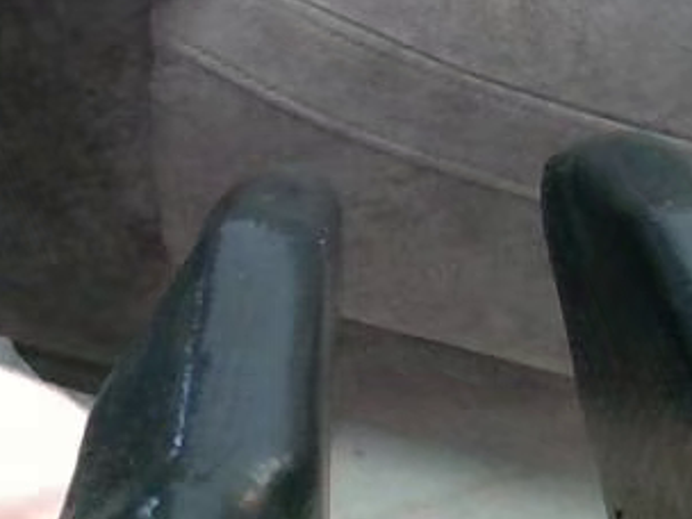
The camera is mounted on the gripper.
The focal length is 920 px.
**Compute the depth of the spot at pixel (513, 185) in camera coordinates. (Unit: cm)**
Roughly 37.5 cm.

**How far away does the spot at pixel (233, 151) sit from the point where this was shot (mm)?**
391 mm, roughly.

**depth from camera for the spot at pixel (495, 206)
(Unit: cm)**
I'd say 38.3 cm.

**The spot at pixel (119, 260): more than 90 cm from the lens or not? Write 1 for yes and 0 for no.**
0

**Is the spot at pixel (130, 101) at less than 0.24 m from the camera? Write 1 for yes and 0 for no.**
0

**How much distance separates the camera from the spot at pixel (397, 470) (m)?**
Maybe 0.681 m.

